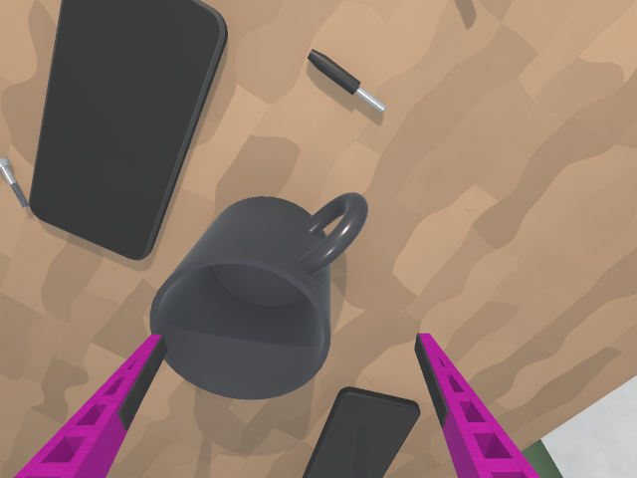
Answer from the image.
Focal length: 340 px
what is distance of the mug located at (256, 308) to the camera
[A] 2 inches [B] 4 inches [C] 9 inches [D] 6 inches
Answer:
[C]
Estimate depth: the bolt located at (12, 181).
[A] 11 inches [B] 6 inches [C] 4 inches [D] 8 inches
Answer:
[D]
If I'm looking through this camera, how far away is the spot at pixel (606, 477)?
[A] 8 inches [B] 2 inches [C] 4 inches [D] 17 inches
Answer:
[D]
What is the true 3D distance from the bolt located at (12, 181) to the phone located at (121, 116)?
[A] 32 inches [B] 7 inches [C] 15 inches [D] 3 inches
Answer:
[D]
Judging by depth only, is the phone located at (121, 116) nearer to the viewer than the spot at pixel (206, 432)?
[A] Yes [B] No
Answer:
[A]
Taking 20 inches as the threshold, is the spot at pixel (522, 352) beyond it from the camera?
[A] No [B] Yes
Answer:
[A]
